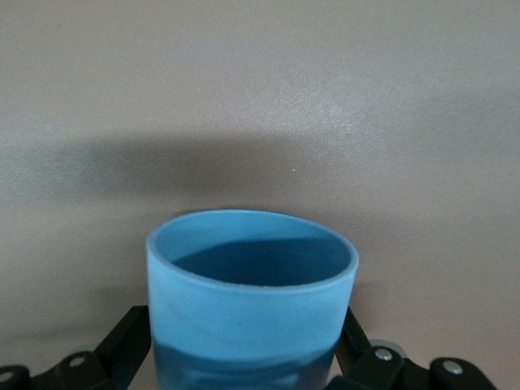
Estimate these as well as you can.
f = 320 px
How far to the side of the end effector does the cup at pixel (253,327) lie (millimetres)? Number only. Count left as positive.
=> -8
